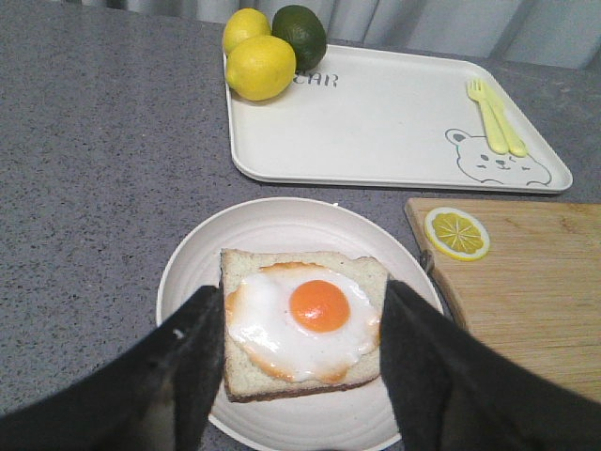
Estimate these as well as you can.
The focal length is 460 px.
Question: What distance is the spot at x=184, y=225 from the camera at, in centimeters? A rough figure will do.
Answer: I'd estimate 38 centimeters.

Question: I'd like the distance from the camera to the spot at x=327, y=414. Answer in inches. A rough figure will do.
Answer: Around 11 inches.

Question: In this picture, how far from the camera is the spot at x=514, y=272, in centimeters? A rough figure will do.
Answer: It's 39 centimeters away.

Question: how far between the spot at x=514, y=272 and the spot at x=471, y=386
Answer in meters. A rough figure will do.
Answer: Close to 0.36 meters.

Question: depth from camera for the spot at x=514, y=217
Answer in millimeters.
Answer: 443 millimeters, roughly.

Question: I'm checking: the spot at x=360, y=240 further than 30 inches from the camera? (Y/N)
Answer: N

